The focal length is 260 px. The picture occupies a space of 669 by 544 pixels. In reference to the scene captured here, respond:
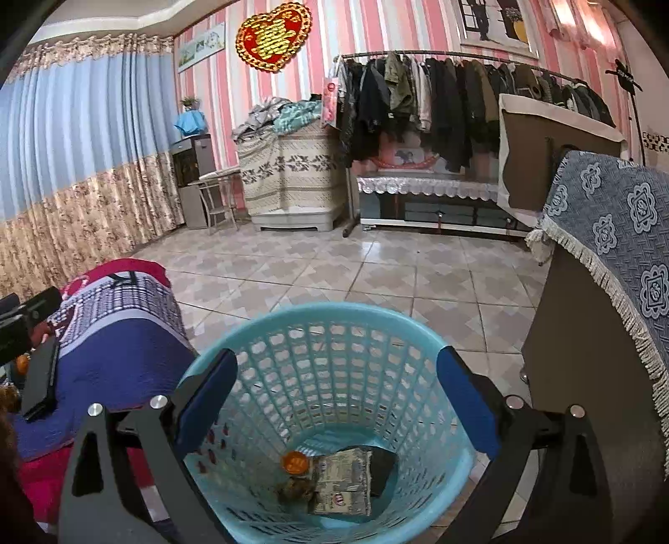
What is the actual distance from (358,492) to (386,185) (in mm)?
1732

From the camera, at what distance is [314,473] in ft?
0.919

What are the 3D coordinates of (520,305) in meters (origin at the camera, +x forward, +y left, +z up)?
(0.954, -0.843, -0.142)

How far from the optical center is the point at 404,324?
24.6 centimetres

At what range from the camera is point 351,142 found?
4.795ft

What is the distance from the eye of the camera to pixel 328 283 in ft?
4.194

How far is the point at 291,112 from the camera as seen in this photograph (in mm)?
1544

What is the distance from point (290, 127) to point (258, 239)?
0.891 m

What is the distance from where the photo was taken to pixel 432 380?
21.9 cm

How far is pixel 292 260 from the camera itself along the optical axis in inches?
61.40

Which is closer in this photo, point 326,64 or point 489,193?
point 489,193

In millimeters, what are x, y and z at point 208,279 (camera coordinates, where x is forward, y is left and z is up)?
(1435, 777, -31)

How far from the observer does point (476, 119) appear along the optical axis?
3.849 feet

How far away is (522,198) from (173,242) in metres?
2.936

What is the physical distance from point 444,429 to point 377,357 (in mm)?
117

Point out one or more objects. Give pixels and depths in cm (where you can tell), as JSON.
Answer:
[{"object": "light-blue plastic basket", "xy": [335, 318], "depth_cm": 27.9}, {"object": "orange cap", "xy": [295, 463], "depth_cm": 29.1}, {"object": "brown crumpled wad", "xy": [296, 488], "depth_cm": 25.9}, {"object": "green-grey packet", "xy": [344, 481], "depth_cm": 24.0}, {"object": "blue fringed cloth", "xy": [619, 260]}]

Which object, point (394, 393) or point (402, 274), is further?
point (402, 274)

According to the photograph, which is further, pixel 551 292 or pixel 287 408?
pixel 551 292
